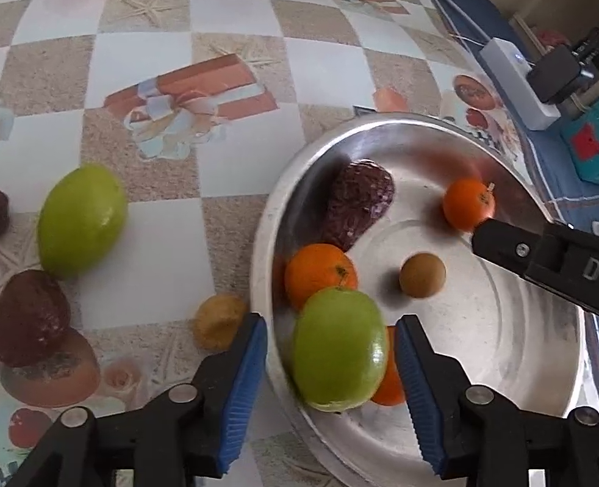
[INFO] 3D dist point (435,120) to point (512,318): 14.5 cm.
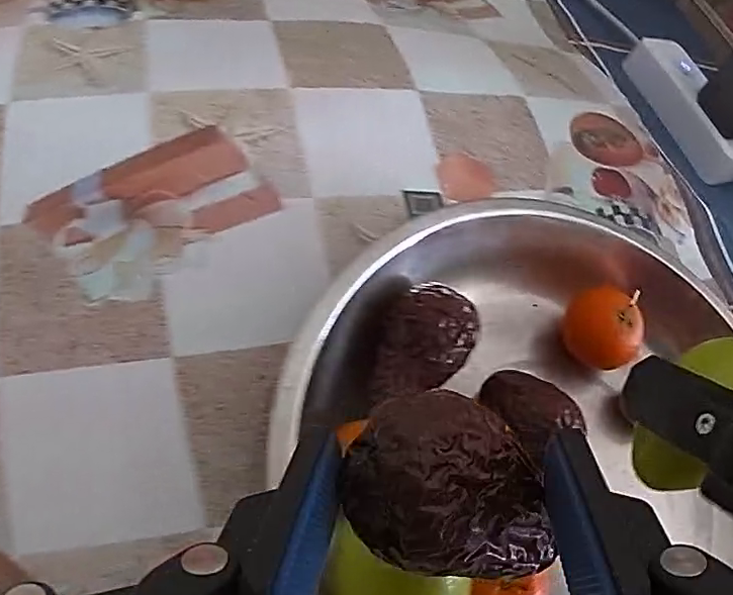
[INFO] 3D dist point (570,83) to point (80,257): 28.5 cm.
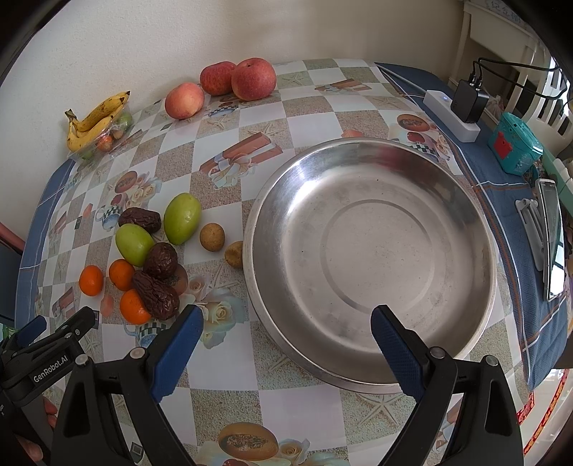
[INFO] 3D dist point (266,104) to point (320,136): 12.0 cm.
